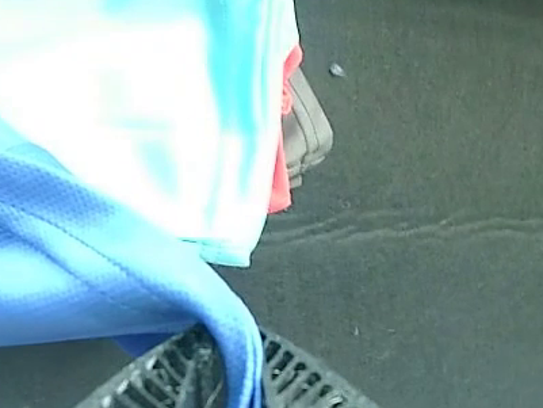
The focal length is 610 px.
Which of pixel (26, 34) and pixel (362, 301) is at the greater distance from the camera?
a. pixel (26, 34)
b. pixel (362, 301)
b
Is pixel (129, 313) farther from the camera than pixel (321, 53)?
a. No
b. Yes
a
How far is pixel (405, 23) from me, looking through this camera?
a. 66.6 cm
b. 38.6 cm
b
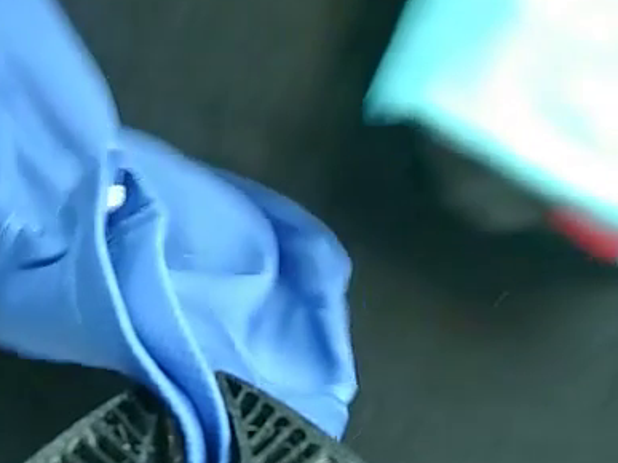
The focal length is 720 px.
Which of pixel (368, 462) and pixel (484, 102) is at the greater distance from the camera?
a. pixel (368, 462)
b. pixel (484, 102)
a
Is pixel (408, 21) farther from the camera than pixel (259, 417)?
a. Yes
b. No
a
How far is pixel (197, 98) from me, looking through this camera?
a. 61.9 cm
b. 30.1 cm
b
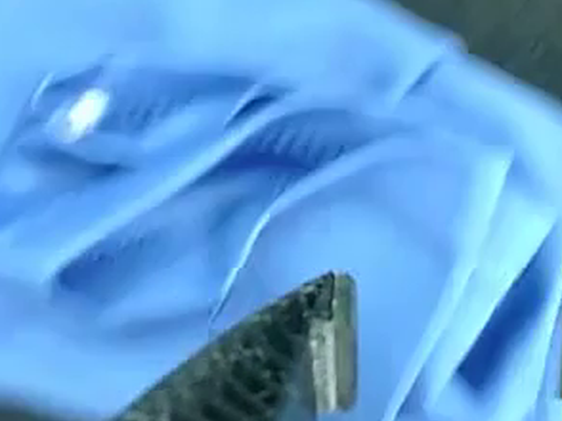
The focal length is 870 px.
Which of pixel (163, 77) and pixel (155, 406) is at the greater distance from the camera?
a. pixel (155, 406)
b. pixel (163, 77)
b
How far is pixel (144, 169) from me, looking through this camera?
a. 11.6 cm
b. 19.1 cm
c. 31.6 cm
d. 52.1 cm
b
